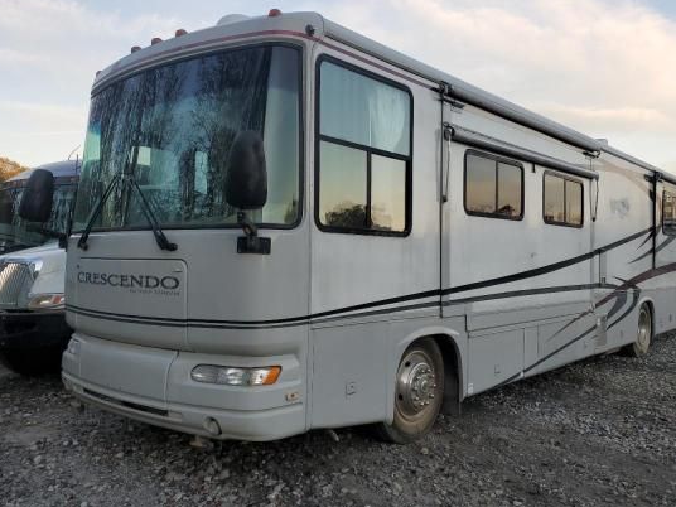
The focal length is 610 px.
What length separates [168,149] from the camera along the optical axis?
414 cm

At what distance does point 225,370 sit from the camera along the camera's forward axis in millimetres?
3713

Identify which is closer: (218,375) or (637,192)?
(218,375)

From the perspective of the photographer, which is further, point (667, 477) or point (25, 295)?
point (25, 295)

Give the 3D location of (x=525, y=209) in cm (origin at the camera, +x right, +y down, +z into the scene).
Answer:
(188, -44, 602)

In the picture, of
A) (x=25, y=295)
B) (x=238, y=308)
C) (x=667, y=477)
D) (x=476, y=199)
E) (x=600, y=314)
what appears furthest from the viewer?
(x=600, y=314)

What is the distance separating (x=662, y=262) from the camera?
9717 millimetres

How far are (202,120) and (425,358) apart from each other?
2.52m

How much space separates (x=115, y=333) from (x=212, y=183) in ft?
4.34

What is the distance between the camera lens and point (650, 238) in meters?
9.14

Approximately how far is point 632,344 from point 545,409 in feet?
12.0

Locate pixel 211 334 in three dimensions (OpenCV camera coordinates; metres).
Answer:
(-0.77, 0.49, 3.71)

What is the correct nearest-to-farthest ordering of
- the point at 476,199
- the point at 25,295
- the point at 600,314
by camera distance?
the point at 476,199, the point at 25,295, the point at 600,314

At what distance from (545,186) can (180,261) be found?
413 centimetres

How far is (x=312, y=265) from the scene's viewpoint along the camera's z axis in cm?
385

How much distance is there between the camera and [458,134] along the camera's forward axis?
201 inches

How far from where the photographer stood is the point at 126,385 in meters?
4.12

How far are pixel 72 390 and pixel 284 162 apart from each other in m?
2.50

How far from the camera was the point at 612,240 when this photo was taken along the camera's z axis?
7.91 metres

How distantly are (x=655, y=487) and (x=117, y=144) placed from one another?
4.61 m

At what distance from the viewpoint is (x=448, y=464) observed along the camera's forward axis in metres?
4.54

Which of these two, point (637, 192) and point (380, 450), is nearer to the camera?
point (380, 450)

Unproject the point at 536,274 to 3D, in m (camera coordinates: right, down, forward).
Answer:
(2.07, 0.22, 6.23)
